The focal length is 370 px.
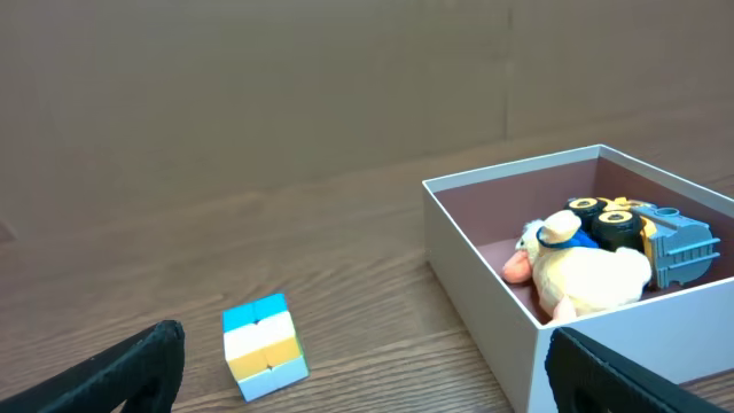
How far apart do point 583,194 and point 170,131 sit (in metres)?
0.545

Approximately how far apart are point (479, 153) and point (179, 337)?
58.9 centimetres

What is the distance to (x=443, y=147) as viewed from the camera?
64.1 centimetres

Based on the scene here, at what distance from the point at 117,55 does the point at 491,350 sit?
559mm

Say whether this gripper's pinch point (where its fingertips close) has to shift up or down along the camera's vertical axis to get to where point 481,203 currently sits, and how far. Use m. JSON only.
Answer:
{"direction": "up", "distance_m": 0.038}

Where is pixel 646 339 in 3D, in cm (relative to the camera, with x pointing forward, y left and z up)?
(20.3, -15.3, -7.2)

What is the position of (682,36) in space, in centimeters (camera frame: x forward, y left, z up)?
(63.5, -54.1, 29.6)

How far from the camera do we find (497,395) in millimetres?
255

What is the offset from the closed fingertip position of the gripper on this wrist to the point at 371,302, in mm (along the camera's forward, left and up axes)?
(256, -3, -55)

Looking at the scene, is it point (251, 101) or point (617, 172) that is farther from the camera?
point (251, 101)

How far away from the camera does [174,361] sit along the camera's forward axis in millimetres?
91

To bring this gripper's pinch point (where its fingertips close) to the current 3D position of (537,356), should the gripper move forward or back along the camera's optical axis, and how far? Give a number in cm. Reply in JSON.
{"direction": "forward", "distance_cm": 10.1}

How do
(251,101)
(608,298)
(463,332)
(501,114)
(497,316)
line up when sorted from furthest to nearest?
(501,114) > (251,101) > (463,332) > (608,298) > (497,316)

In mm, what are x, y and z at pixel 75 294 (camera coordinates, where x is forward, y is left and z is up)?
(425, 339, -100)

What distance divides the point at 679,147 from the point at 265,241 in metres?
0.606

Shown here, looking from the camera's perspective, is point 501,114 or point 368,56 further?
point 501,114

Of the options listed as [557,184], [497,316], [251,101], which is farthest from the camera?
[251,101]

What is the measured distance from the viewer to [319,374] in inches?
11.38

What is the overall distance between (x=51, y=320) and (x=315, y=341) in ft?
0.983

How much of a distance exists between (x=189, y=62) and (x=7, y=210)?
0.357m

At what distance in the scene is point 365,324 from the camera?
328 millimetres

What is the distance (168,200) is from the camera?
588 mm

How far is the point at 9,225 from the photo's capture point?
1.830 ft

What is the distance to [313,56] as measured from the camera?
534 mm

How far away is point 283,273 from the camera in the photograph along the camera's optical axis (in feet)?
1.333

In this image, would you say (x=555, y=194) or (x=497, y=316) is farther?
(x=555, y=194)

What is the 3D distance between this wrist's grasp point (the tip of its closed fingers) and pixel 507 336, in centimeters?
16.3
